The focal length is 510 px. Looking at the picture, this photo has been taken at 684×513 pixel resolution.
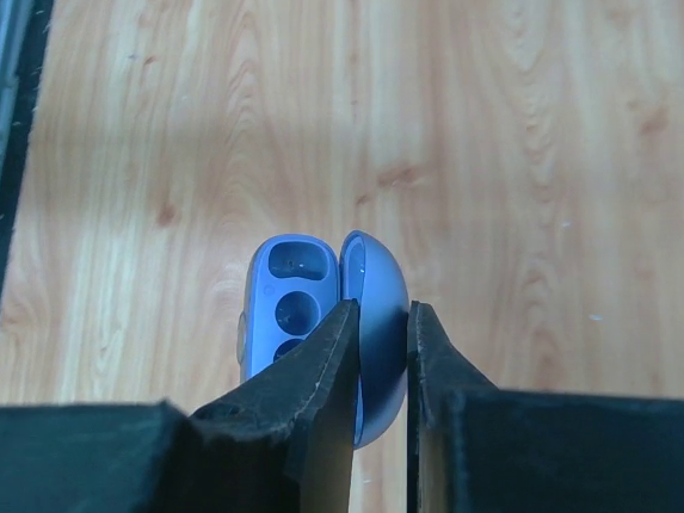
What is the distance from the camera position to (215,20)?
41.8 cm

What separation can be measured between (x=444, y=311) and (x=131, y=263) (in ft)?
0.729

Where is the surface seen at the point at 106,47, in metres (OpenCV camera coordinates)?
(-0.186, -0.168, 0.429)

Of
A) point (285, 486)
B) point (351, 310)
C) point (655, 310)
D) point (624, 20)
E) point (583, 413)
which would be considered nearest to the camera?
point (583, 413)

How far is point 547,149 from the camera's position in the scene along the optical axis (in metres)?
0.346

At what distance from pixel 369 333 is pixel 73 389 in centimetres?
30.1

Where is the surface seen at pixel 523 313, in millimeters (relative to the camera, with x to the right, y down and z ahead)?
(118, 37, 323)

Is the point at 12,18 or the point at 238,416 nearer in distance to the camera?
the point at 238,416

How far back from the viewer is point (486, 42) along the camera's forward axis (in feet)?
1.225

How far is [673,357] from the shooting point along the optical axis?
30.0 centimetres

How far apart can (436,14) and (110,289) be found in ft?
1.028

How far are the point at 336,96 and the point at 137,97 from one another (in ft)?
0.510

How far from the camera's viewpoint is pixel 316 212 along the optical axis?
364 mm

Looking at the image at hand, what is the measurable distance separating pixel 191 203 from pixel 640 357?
1.057 feet

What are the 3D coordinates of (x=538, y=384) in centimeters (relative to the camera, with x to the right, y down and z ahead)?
(12.4, 8.1, 31.1)

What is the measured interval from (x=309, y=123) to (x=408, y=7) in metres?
0.121

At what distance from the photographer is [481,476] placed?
30mm

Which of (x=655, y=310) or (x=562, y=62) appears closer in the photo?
(x=655, y=310)

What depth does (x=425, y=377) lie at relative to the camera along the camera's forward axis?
3.41 inches

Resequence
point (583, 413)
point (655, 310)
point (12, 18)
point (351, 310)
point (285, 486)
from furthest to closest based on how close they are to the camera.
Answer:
point (12, 18)
point (655, 310)
point (351, 310)
point (285, 486)
point (583, 413)

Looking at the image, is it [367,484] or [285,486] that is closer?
[285,486]

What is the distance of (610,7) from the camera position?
0.363m

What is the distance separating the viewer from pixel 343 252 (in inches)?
6.49
